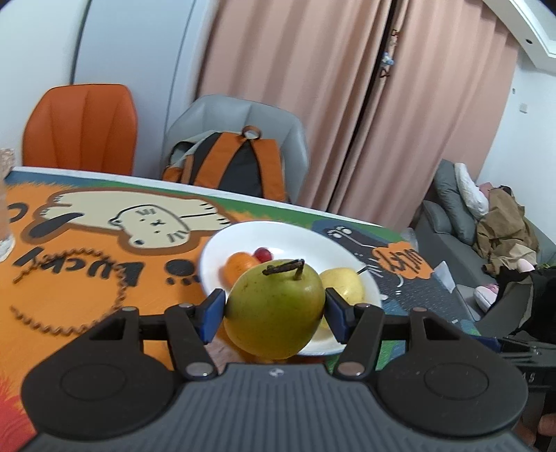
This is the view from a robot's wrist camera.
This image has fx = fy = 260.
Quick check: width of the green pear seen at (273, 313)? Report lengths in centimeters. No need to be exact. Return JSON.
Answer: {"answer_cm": 5}
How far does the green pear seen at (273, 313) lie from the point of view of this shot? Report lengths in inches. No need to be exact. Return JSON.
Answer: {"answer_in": 5}
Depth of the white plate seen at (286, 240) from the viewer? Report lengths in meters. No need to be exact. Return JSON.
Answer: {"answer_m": 0.35}
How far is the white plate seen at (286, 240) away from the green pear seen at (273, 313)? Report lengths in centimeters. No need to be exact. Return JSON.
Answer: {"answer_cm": 23}
